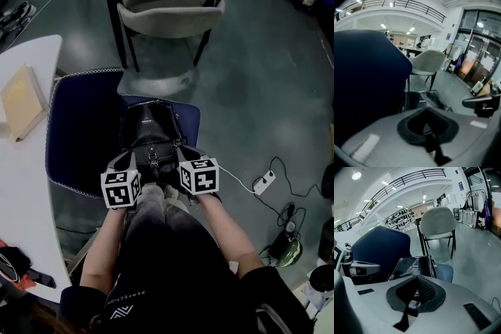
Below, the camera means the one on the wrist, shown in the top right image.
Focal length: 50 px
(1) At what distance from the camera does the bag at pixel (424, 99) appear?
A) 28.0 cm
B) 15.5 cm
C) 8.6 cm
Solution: A) 28.0 cm
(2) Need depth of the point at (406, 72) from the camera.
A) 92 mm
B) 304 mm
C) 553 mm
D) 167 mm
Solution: B) 304 mm
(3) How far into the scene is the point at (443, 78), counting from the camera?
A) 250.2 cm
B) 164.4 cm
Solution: B) 164.4 cm
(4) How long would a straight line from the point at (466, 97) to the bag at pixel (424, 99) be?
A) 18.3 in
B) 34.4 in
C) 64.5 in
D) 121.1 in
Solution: C) 64.5 in
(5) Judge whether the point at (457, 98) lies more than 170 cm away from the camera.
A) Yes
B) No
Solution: B) No
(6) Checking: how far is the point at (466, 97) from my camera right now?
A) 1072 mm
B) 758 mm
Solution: A) 1072 mm
